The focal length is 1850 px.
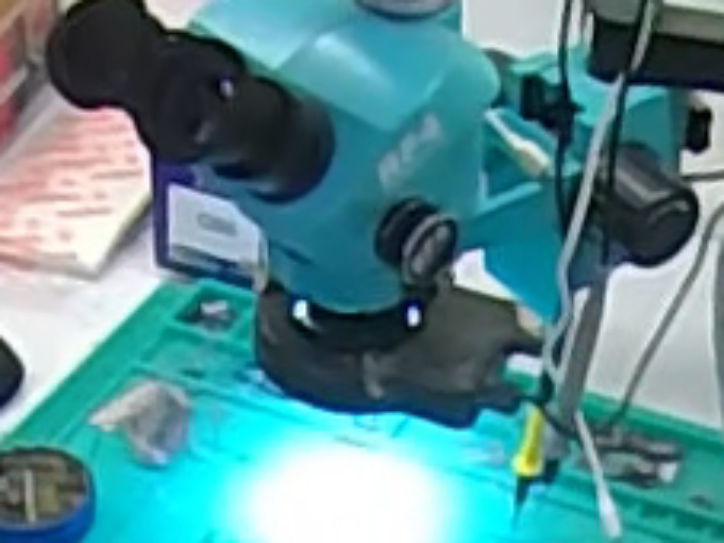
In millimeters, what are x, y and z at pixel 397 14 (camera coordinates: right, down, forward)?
(14, -103, 736)

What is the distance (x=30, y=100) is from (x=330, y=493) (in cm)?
33.7

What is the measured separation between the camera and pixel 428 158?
71.0cm

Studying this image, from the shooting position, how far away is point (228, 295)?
1.043 m

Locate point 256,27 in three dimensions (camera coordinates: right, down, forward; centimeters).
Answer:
(-4.2, -9.8, 74.4)

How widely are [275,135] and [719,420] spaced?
35.7cm

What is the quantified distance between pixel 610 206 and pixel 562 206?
0.023 m

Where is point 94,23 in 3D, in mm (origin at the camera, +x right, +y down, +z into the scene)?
(-101, -94, 704)

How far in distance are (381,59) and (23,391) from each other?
345 millimetres

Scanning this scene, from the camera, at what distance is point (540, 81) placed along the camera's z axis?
2.763 feet

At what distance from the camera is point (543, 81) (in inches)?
33.12

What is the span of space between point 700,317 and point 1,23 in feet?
1.621

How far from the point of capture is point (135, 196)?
3.598 ft

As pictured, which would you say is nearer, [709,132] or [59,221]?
[709,132]

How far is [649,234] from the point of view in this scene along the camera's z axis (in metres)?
0.828

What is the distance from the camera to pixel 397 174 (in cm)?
70.5

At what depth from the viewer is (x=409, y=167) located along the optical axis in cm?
70.6

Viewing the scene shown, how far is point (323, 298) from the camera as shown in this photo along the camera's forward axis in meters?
0.809

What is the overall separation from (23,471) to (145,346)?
120 millimetres
